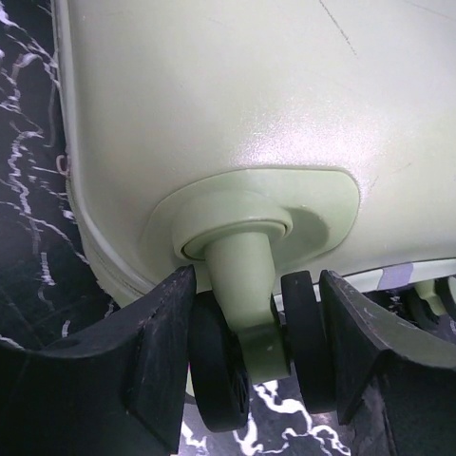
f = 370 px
(1) Which one, the small wheel at <453, 296> or the caster wheel at <219, 375>, is not the rightmost of the two?
Solution: the caster wheel
(2) Should a gripper that must stay clear of the small wheel at <453, 296> avoid moving right from the caster wheel at <219, 375>, as seen by the camera?
Solution: yes
(3) Does the caster wheel at <219, 375> fail to be farther from the lens than the small wheel at <453, 296>?
Solution: yes
